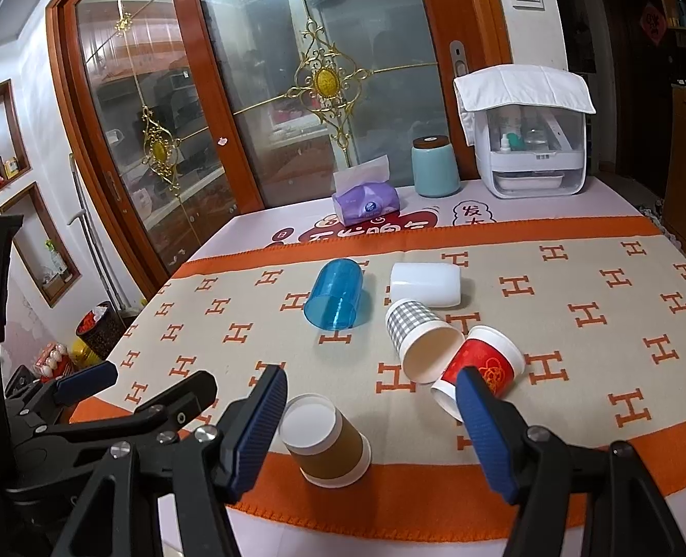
### How far away does the white cup near (425, 285) sit from the point where this was shot (mm)? Reply in plain English.
The white cup near (425, 285) sits about 388mm away.

### How much is the distance from the surface at (456, 313) to the surface at (270, 399) (mm)? Reply in plain English.
About 341mm, straight-line.

### Check which of the brown paper cup and the surface at (499, 117) is farther from the camera. Reply in plain English.
The surface at (499, 117).

### How far off is the surface at (361, 531) from whoever took this picture (mm)? Reply in plain English.
It's about 209mm away.

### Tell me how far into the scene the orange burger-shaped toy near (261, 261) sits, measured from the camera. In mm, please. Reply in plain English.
I can't spot any orange burger-shaped toy.

### Tell me how far into the scene the blue plastic cup sits, measured from the camera. In mm, please. Reply in plain English.
About 408mm from the camera.

### Which one is farther, camera-wise: the checked paper cup or the surface at (369, 382)? Reply in plain English.
The surface at (369, 382).

